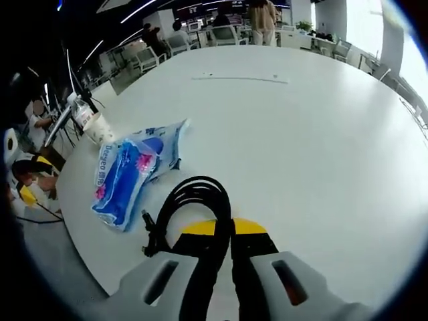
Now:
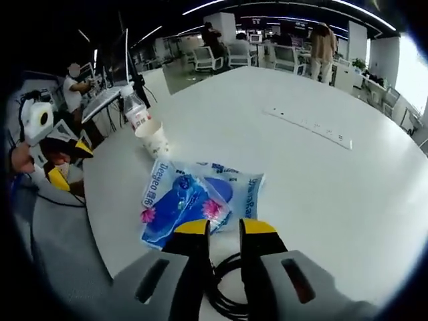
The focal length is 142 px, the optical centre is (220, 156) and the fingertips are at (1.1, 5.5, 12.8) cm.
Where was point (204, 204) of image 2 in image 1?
[137, 160]
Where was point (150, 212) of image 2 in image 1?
[102, 189]
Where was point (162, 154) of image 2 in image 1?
[107, 140]
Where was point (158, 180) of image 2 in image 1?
[105, 160]
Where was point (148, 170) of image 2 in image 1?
[97, 157]
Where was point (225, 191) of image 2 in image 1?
[157, 145]
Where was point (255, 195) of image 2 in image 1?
[178, 135]
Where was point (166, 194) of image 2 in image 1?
[111, 168]
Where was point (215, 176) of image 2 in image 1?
[148, 137]
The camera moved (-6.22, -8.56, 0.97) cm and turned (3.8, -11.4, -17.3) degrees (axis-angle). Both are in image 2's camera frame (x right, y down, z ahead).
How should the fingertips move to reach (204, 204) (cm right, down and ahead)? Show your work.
In image 1: (137, 160)
Lens distortion: too large to triangulate
Depth ≈ 19.6 cm
Right of the camera ≈ -2.4 cm
Down from the camera ≈ 7.0 cm
From the fingertips = (right, down, depth) - fingertips = (-2.4, 7.0, 19.6) - (1.1, 5.5, 12.8) = (-3.5, 1.5, 6.8) cm
Between the fingers? no
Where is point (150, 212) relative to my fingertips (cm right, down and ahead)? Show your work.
In image 1: (102, 189)
Lens distortion: too large to triangulate
Depth ≈ 21.0 cm
Right of the camera ≈ -12.2 cm
Down from the camera ≈ 9.9 cm
From the fingertips = (right, down, depth) - fingertips = (-12.2, 9.9, 21.0) - (1.1, 5.5, 12.8) = (-13.3, 4.4, 8.2) cm
Between the fingers? no
